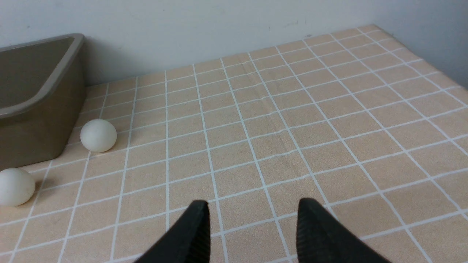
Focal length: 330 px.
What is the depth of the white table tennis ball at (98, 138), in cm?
40.0
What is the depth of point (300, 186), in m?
0.32
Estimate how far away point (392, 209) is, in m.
0.28
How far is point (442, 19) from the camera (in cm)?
59.7
